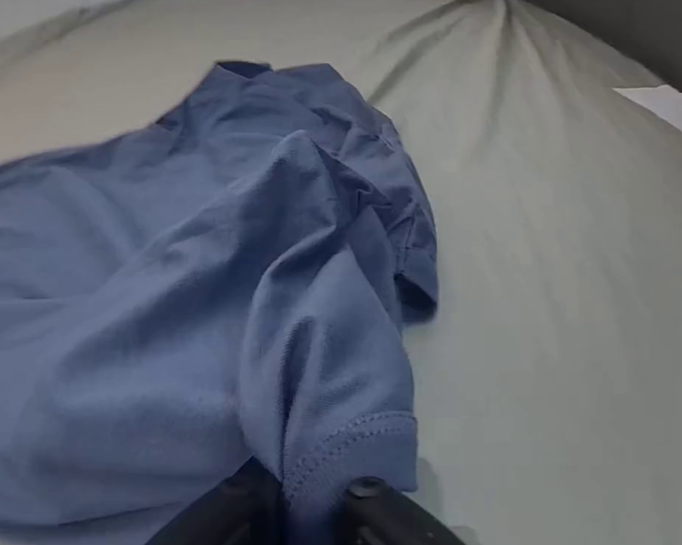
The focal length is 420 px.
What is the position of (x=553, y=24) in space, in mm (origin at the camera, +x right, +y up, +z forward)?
(457, 524, 720)

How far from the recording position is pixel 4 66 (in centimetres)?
55.5

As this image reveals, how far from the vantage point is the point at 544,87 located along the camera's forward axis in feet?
1.495

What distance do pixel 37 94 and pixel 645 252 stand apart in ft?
2.305

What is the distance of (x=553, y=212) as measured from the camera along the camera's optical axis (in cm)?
28.9

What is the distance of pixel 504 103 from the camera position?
409 mm

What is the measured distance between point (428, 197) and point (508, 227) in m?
0.061

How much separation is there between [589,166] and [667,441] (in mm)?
255

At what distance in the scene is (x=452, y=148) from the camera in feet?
1.105

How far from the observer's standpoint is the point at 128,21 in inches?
26.12

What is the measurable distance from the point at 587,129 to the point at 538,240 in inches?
8.69

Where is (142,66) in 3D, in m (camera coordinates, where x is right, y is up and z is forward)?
(-0.259, 0.274, 0.471)

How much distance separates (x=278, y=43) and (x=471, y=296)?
1.499ft

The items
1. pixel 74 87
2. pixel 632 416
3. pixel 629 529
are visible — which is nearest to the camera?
pixel 629 529

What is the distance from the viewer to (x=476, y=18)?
2.168 ft

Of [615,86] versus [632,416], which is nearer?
[632,416]

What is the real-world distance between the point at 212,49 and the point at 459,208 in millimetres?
428

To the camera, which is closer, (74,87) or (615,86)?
(74,87)

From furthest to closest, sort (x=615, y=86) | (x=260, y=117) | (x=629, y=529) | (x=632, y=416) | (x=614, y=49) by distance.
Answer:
(x=614, y=49) > (x=615, y=86) > (x=260, y=117) > (x=632, y=416) > (x=629, y=529)

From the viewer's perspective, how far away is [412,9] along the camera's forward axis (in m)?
0.677

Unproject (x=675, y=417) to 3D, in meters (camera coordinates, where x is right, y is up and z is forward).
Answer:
(0.193, -0.081, 0.181)

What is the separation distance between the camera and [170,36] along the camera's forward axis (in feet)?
1.843

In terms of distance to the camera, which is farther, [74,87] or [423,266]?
[74,87]
